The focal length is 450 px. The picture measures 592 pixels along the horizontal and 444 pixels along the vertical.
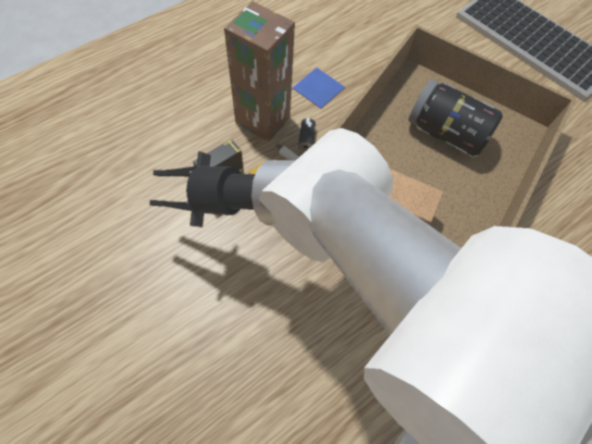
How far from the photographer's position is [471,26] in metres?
0.91

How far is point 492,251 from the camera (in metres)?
0.23

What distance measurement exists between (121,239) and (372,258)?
488 mm

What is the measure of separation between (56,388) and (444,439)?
538mm

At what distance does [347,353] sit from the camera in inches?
24.23

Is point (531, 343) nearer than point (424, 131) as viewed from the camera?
Yes

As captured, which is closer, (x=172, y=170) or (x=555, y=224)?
(x=172, y=170)

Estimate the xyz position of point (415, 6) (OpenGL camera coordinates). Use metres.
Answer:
(0.251, 0.450, -0.933)

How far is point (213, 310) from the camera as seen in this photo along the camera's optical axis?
63.4 centimetres

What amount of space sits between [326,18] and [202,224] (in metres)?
0.57

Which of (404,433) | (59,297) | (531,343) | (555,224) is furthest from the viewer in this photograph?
(555,224)

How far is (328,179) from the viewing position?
0.41 metres

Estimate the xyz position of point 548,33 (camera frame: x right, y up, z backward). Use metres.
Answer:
(0.506, 0.376, -0.892)

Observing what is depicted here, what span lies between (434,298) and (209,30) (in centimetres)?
80.2

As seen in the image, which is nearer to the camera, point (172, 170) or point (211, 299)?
point (172, 170)

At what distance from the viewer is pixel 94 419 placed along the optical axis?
56.6cm

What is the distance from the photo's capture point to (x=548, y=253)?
0.22 metres

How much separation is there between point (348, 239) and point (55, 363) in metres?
0.47

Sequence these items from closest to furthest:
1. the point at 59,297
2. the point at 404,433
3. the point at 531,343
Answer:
the point at 531,343 → the point at 404,433 → the point at 59,297

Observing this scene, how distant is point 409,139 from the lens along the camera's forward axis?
0.78 metres

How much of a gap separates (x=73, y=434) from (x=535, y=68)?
3.227 ft

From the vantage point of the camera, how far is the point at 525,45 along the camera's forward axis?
2.862 ft

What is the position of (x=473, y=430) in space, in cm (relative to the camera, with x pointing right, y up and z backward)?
(7.1, -8.4, -17.9)
